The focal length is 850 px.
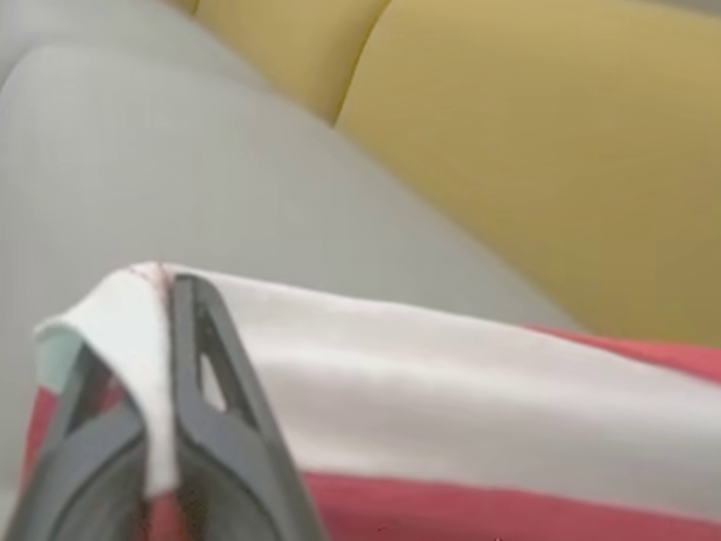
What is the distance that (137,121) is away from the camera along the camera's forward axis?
0.96 m

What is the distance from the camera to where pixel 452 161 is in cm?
128.2

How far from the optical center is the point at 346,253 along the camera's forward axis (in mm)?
799

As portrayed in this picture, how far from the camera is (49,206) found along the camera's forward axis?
2.504 ft

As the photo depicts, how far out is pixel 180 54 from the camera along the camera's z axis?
1.55 meters

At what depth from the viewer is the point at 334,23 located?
5.499ft

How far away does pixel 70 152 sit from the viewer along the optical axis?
0.86 m

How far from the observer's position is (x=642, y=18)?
1.10 m

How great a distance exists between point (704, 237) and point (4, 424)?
2.194ft

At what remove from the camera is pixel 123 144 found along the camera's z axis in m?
0.88

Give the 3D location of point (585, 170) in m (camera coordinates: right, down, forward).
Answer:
(0.250, -0.116, 1.047)

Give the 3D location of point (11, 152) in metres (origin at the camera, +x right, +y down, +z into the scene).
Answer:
(-0.438, -0.149, 1.010)

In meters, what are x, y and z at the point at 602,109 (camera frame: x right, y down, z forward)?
(0.269, -0.185, 1.047)
